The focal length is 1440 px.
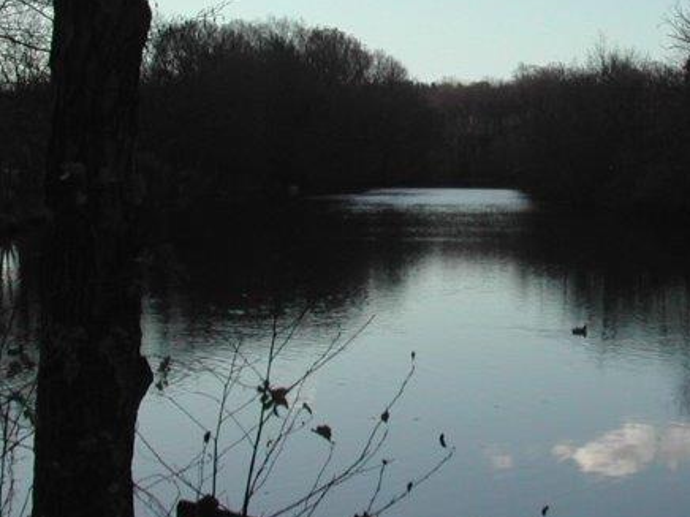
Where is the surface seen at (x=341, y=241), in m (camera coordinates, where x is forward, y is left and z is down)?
(44.85, 0.11, -0.55)

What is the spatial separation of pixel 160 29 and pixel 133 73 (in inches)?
510

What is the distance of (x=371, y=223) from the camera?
54952mm

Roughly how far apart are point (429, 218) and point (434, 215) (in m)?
2.78

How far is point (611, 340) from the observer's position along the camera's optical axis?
78.8 feet

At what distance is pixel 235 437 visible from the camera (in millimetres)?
15455

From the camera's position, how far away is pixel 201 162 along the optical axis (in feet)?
236

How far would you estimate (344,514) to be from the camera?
43.5 ft

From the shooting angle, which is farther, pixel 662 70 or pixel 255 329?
pixel 662 70

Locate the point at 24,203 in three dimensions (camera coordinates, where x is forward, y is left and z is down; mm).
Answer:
(5611, 1217, -217)

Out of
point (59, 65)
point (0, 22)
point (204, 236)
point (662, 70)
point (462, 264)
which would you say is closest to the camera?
point (59, 65)

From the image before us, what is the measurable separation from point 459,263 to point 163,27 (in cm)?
2036

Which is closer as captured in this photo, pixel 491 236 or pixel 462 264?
pixel 462 264

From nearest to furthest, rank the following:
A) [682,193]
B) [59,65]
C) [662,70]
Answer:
[59,65]
[682,193]
[662,70]

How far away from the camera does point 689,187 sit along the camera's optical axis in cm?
6157

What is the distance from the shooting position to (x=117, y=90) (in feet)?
16.2

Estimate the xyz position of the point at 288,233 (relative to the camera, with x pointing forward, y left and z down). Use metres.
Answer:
(48.50, 1.86, -0.87)

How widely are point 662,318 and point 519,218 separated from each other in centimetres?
3487

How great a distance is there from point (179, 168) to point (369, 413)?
11971 millimetres

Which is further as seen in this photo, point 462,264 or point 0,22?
point 462,264

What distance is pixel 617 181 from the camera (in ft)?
235

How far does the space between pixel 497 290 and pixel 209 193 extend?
143 feet

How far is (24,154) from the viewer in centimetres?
818
